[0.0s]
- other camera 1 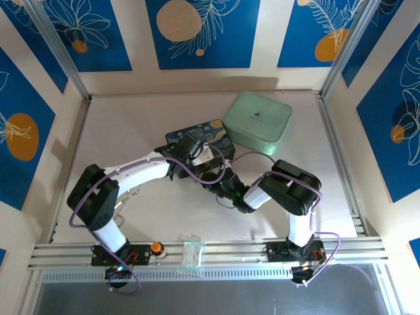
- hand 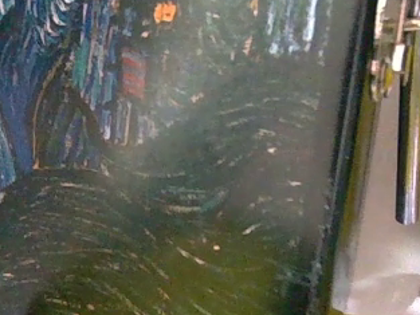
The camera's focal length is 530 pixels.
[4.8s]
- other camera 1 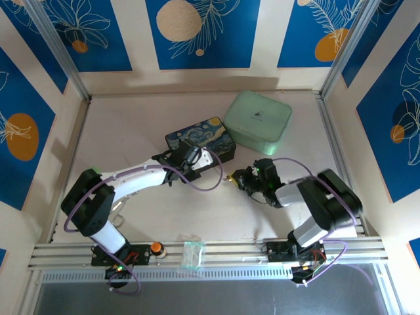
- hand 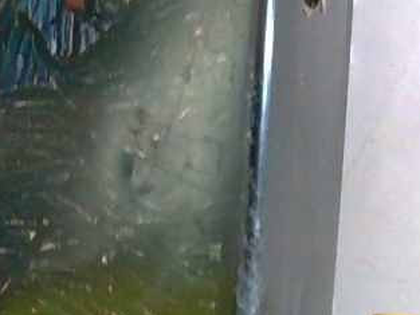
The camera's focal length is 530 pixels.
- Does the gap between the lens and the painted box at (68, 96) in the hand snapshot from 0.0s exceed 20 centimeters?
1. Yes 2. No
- 2. No
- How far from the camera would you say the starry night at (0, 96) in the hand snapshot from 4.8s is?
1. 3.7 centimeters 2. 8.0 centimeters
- 2. 8.0 centimeters
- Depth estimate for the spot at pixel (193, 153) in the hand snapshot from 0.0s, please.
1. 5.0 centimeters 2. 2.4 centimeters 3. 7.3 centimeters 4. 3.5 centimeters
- 3. 7.3 centimeters
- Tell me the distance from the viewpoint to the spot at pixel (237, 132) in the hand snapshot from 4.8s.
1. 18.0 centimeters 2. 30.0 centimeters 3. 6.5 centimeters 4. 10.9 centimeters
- 3. 6.5 centimeters
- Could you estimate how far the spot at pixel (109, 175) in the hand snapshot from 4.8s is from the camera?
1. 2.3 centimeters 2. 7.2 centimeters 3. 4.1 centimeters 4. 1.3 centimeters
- 2. 7.2 centimeters
